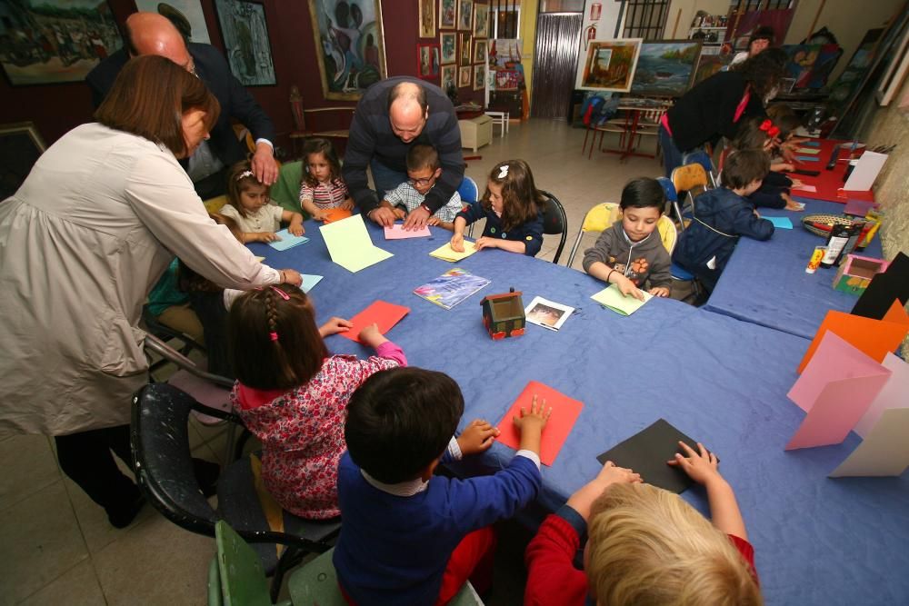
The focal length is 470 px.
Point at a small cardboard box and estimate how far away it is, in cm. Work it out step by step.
Position in the image: (857, 273)
Endpoints: (834, 286), (883, 260)
Size in pixels = √((883 - 834)² + (286 - 260)²) = 55 px
Physical size ≈ 15.3 cm
Distance = focal length × physical size / size in pixels = 470 × 15.3 / 55 = 130.7 cm
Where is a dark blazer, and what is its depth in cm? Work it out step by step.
Position in the image: (218, 88)
Endpoints: (102, 61), (273, 126)
Size in pixels = √((273 - 102)² + (126 - 61)²) = 183 px
Physical size ≈ 68.2 cm
Distance = focal length × physical size / size in pixels = 470 × 68.2 / 183 = 175.2 cm
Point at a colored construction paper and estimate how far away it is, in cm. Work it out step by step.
Position in the image: (834, 392)
Endpoints: (805, 447), (857, 349)
Size in pixels = √((857 - 805)² + (447 - 349)²) = 111 px
Physical size ≈ 19.8 cm
Distance = focal length × physical size / size in pixels = 470 × 19.8 / 111 = 83.8 cm
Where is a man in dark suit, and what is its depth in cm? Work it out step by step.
Position in the image: (216, 82)
Endpoints: (127, 18), (273, 182)
Size in pixels = √((273 - 127)² + (182 - 18)²) = 220 px
Physical size ≈ 79.6 cm
Distance = focal length × physical size / size in pixels = 470 × 79.6 / 220 = 170.1 cm
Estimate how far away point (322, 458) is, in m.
0.929
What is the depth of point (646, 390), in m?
0.972
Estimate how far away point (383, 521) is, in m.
0.726
